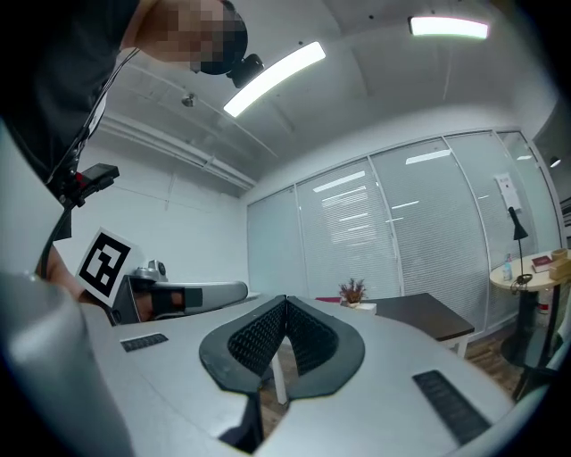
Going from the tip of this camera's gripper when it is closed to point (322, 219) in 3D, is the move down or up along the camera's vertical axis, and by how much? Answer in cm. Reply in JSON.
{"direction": "up", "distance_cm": 16.0}

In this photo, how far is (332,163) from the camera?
5.339ft

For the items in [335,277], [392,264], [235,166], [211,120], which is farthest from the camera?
[235,166]

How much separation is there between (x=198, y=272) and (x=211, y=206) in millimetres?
1031

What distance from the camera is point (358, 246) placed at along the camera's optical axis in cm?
132.3

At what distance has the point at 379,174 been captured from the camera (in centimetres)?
128.1

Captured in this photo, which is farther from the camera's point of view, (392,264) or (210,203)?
(210,203)

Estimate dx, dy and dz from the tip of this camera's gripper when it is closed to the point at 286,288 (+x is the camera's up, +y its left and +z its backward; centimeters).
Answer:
(-74.9, -2.2, -157.5)

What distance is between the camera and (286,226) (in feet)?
6.088

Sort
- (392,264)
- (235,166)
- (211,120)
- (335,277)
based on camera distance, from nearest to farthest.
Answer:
(392,264) < (335,277) < (211,120) < (235,166)

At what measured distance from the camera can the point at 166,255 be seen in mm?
1317

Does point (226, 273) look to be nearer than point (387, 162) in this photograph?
No

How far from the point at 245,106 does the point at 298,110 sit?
114.2 centimetres

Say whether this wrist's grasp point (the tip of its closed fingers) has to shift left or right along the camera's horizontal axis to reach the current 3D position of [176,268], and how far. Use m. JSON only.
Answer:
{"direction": "left", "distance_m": 1.356}

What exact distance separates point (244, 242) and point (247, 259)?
0.973 feet

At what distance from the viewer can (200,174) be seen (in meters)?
1.945

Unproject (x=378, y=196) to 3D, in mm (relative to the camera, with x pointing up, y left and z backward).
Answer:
(338, -1009, -1272)

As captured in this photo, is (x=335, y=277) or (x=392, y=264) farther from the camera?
(x=335, y=277)

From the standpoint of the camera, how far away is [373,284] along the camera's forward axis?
3.817 ft

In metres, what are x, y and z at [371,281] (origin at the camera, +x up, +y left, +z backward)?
(-0.547, -0.873, -1.180)

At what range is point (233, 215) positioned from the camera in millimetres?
2250

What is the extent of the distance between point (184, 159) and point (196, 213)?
0.801 m

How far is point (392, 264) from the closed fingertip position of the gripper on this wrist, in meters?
1.480

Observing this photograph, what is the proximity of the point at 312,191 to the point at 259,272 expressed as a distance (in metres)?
1.421

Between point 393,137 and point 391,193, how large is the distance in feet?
2.529

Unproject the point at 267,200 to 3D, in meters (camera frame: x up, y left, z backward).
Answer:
(0.448, 0.301, -2.148)

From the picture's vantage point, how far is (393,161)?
3.921ft
